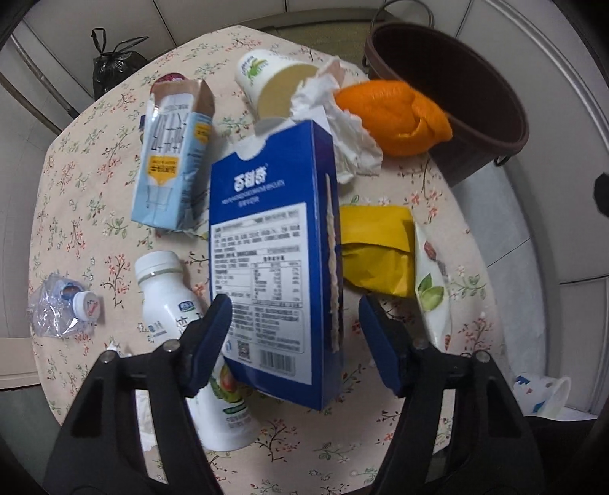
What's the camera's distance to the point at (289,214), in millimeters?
120 mm

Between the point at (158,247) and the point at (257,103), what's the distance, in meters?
0.153 m

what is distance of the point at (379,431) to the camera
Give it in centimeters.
14.3 cm

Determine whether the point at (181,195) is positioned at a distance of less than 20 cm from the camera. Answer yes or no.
Yes

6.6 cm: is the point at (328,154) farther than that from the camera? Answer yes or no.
Yes

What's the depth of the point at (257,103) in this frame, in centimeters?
15.7 cm

